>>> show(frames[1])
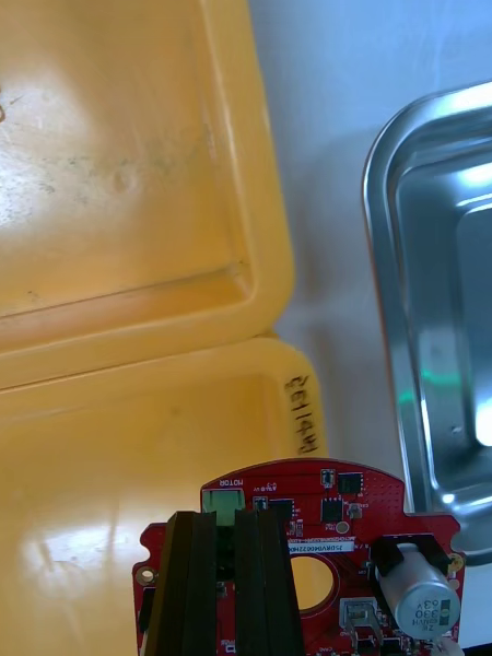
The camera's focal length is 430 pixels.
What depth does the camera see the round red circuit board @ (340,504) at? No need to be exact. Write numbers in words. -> one hundred twenty-eight millimetres
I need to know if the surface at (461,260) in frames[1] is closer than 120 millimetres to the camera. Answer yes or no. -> no
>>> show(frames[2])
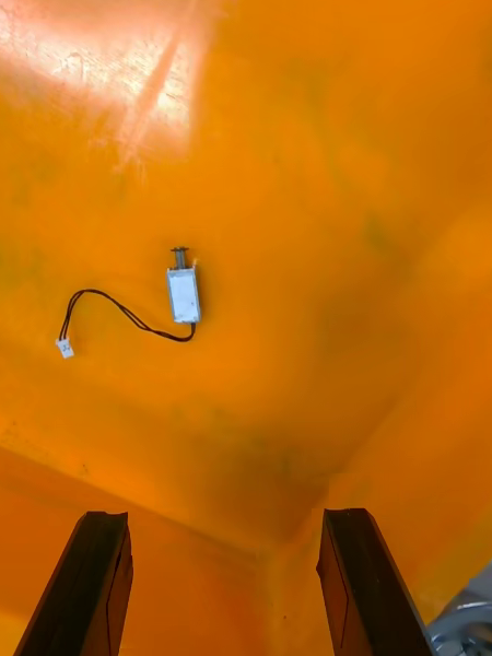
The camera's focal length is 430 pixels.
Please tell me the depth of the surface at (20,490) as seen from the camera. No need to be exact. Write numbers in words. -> one hundred ninety-one millimetres
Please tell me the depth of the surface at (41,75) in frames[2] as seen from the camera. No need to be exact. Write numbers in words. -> one hundred forty-four millimetres
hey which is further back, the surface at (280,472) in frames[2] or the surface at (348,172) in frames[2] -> the surface at (280,472) in frames[2]
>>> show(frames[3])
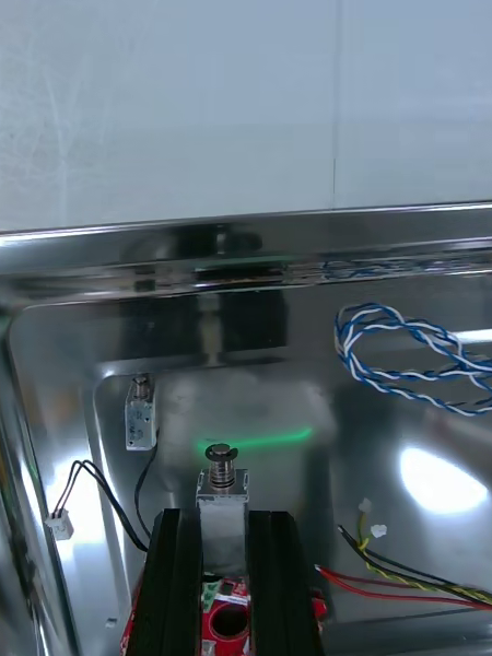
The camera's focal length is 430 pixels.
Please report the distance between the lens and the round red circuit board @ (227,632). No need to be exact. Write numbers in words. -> two hundred one millimetres
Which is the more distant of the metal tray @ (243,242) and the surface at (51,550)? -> the surface at (51,550)
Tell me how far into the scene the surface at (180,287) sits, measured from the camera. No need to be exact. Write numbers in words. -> one hundred fifty-six millimetres
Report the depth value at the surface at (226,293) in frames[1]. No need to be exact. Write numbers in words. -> one hundred eighty-four millimetres
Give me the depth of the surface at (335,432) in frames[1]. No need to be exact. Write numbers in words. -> two hundred sixty millimetres
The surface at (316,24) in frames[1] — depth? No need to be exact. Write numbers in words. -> two hundred two millimetres
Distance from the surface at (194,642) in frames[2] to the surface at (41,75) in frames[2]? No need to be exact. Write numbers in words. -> two hundred twenty-five millimetres
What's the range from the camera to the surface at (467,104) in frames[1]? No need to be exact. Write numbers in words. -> one hundred eighty-eight millimetres
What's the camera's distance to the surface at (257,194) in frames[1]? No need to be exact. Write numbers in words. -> one hundred fifty-five millimetres
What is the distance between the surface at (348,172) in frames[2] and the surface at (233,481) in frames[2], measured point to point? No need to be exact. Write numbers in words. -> one hundred forty-eight millimetres
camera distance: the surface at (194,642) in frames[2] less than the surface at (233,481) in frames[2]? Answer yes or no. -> yes
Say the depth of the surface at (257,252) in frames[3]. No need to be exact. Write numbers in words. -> one hundred twenty-six millimetres
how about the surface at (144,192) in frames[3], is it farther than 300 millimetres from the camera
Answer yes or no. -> no
